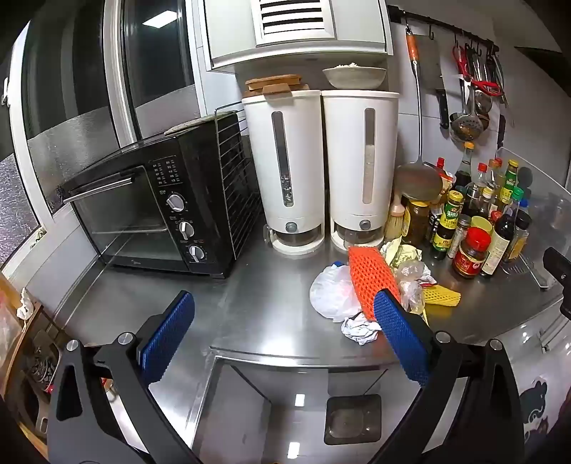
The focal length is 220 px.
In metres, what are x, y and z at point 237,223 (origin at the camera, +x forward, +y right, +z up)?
(0.572, -0.126, 0.019)

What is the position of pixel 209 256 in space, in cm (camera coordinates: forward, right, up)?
(47.7, -17.1, -5.9)

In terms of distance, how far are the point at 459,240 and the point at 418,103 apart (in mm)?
348

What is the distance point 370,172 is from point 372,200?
0.214 ft

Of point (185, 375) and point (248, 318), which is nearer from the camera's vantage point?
point (185, 375)

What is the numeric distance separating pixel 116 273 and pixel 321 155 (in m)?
0.737

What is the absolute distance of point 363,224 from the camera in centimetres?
48.7

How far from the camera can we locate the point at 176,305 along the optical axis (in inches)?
3.55

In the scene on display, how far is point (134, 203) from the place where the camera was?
16.72 inches

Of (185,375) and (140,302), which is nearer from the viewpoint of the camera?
(185,375)

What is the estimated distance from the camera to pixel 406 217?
518 millimetres

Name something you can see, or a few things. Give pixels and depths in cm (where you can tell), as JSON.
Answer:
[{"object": "bottles", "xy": [475, 221]}, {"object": "black oven", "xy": [153, 211], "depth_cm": 42.9}]

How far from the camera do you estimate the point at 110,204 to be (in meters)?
0.437

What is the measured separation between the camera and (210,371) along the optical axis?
328 mm

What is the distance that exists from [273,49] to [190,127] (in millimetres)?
257

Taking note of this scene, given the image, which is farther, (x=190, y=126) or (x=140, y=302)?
(x=140, y=302)

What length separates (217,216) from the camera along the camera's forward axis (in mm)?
469

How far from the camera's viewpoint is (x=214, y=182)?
44.0 centimetres
